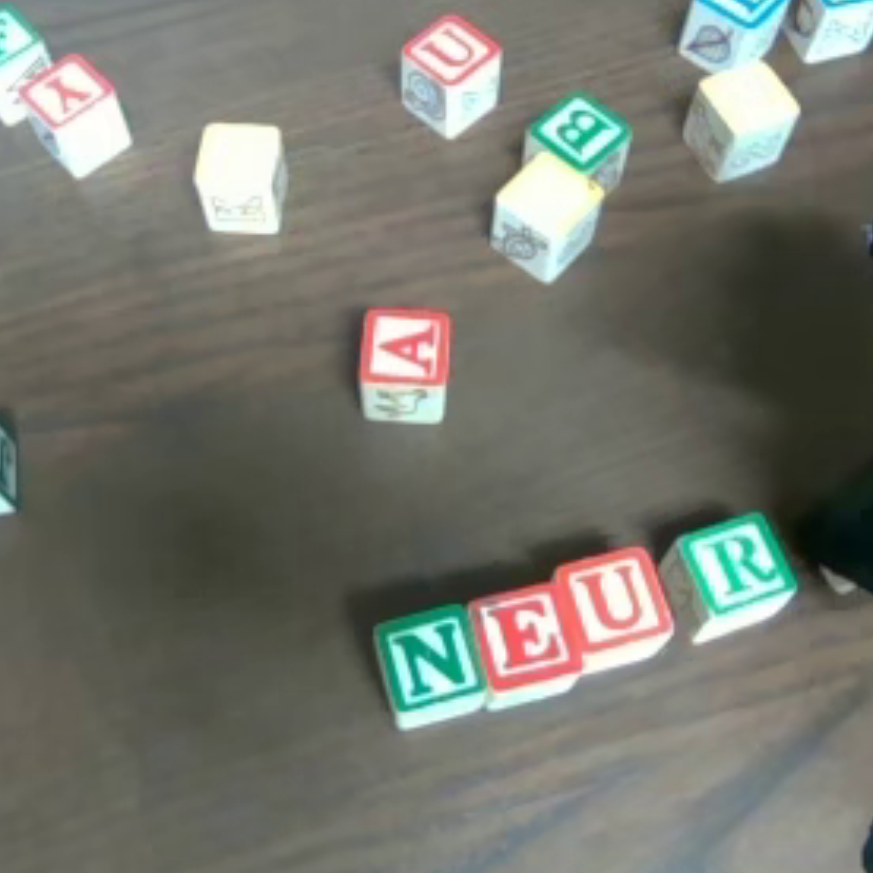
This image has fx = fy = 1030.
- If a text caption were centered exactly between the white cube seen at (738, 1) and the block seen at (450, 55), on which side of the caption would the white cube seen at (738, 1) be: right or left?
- right
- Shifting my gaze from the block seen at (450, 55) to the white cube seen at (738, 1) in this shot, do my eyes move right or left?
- right
